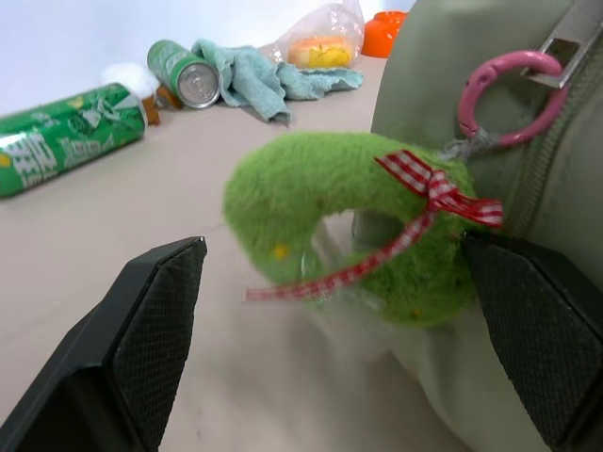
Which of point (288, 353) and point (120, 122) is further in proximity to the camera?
point (120, 122)

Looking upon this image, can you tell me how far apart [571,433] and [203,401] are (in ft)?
0.444

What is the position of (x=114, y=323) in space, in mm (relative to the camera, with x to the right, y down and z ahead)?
(-32, 16, 62)

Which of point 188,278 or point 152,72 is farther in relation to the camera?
point 152,72

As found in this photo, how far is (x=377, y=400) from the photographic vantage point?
0.503 feet

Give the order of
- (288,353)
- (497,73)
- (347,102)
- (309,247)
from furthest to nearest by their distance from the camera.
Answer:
(347,102)
(288,353)
(309,247)
(497,73)

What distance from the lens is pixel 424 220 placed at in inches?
3.70

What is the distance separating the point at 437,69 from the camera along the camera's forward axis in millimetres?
99

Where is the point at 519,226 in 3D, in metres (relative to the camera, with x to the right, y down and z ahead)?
(0.053, 0.000, 0.090)

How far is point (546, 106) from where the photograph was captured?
0.268ft

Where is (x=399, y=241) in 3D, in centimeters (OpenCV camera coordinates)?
(2.5, 0.4, 9.7)

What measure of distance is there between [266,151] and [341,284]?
0.044 metres

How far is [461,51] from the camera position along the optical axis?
0.310ft

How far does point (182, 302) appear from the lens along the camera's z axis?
84 mm

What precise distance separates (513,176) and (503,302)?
0.101 ft

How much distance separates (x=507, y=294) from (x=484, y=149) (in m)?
0.036

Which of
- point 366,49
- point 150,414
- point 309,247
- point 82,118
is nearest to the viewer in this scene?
point 150,414

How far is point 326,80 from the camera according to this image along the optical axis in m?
0.450

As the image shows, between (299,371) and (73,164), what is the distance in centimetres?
28.6

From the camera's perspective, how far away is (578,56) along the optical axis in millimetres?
77

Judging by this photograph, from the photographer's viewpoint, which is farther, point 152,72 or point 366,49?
point 366,49

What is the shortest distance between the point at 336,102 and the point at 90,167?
0.895ft

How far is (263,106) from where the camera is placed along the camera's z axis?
404mm
